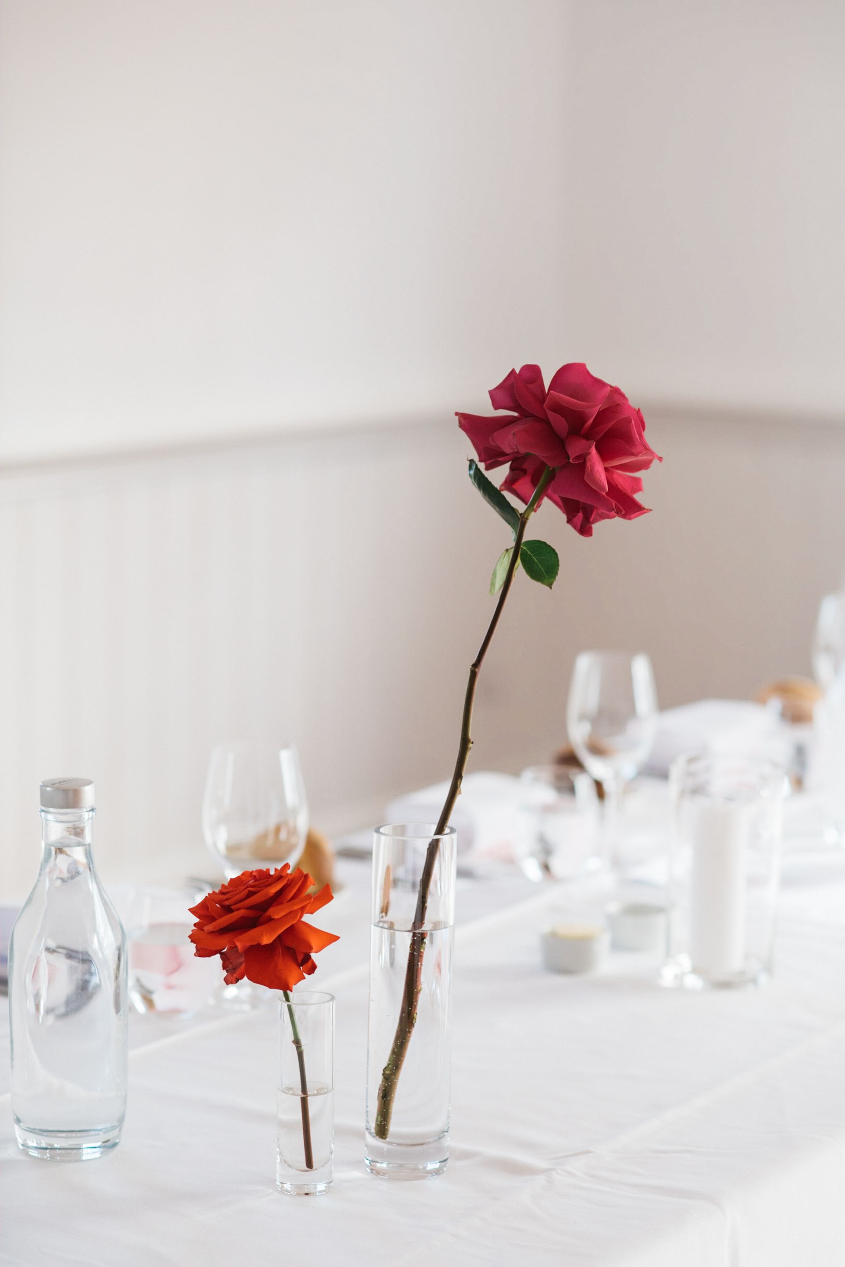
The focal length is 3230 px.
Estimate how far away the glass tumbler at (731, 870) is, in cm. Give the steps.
Endpoints: (731, 754), (721, 986)
Physical size ~ 18.6 cm
Size in pixels = sqrt((731 - 721)**2 + (986 - 754)**2) = 232 px
Distance from the camera = focal length * physical size / size in pixels = 3230 * 18.6 / 232 = 259.0 cm
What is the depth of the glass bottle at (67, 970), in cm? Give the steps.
Endpoints: (70, 778), (67, 1160)
Physical size ~ 25.6 cm
Size in pixels = sqrt((70 - 67)**2 + (1160 - 778)**2) = 382 px
Distance from the camera = focal length * physical size / size in pixels = 3230 * 25.6 / 382 = 216.5 cm
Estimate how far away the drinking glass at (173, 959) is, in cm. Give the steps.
Endpoints: (180, 888), (180, 1016)
Physical size ~ 9.9 cm
Size in pixels = 1016 - 888 = 128 px
Distance from the camera = focal length * physical size / size in pixels = 3230 * 9.9 / 128 = 249.8 cm
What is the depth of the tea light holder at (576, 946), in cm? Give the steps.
Endpoints: (542, 947), (609, 947)
Physical size ~ 5.5 cm
Size in pixels = 609 - 542 = 67 px
Distance from the camera = focal length * physical size / size in pixels = 3230 * 5.5 / 67 = 265.1 cm
